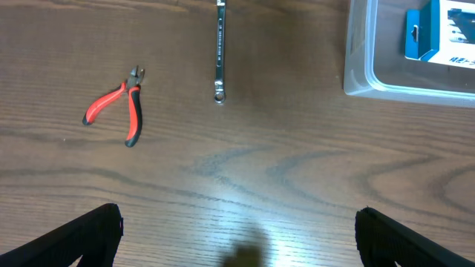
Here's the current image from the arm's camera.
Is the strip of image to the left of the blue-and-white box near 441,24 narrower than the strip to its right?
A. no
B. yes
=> A.
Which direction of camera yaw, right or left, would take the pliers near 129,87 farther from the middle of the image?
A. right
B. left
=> A.
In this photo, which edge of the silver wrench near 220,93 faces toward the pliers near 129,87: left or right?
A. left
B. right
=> A.
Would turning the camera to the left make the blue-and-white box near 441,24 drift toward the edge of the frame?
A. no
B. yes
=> B.
